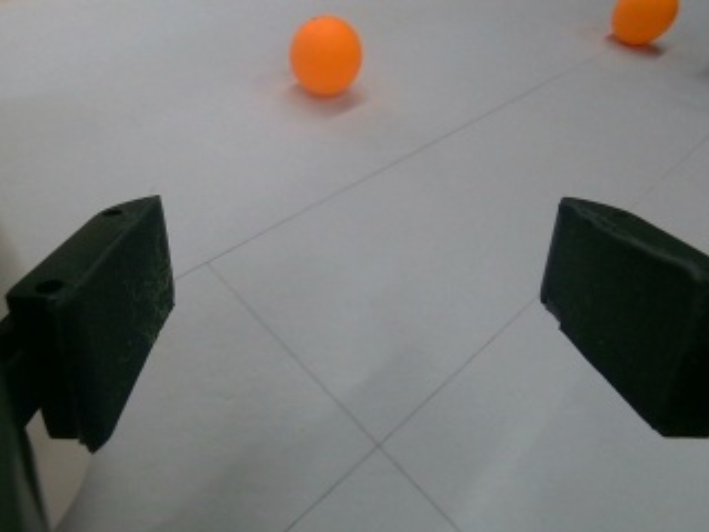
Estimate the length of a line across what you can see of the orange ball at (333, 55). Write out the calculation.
Real span ≈ 3.6 cm
Edge pixels: (291, 55), (360, 55)
Span in the image = 360 - 291 = 69 px
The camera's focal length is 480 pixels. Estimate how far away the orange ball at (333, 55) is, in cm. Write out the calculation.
Distance from the camera = focal length · real span / span in the image = 480 · 3.6 / 69 = 25.0 cm
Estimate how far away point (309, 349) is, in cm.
16.0
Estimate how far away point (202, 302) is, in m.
0.170
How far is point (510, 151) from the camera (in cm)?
24.9
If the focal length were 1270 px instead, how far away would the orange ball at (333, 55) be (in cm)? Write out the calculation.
Distance from the camera = focal length · real span / span in the image = 1270 · 3.6 / 69 = 66.3 cm
